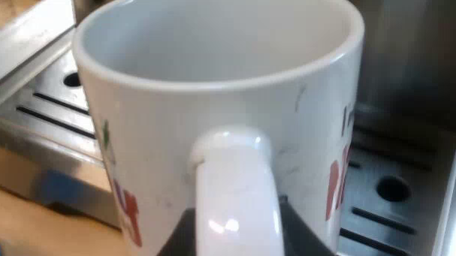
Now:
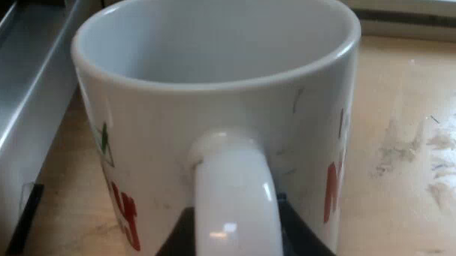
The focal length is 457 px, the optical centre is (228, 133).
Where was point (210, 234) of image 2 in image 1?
moved
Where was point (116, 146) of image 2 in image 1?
moved
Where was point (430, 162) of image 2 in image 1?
out of view
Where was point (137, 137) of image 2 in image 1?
moved
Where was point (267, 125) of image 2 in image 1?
moved
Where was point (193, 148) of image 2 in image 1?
moved
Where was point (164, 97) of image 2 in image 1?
moved
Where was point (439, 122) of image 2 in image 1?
out of view
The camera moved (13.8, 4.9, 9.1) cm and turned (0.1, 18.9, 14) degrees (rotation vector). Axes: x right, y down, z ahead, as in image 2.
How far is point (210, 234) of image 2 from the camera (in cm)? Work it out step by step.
Same point in image 1: it moved, so can't triangulate
Depth by eye: about 8.2 cm
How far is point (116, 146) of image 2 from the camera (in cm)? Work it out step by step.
Same point in image 1: it moved, so can't triangulate
Depth by eye: about 11.8 cm
